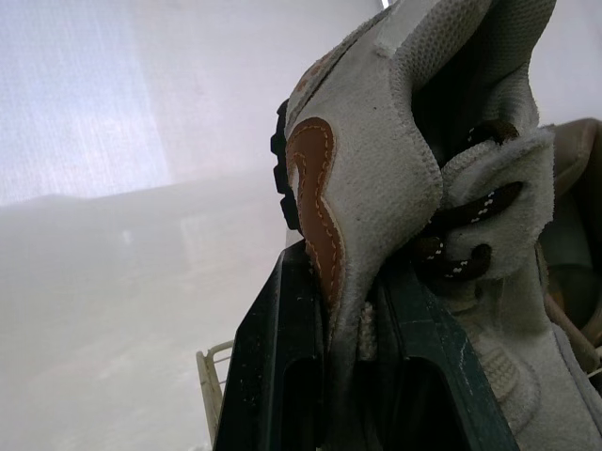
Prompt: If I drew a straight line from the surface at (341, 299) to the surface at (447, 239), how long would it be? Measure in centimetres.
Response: Just about 2.5 centimetres.

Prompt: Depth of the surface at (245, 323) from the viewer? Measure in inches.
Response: Approximately 2.6 inches.

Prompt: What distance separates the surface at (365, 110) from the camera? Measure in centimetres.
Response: Somewhere near 6.9 centimetres.

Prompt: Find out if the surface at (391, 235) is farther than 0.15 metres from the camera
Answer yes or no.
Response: no

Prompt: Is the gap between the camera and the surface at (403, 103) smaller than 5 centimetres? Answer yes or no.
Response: no

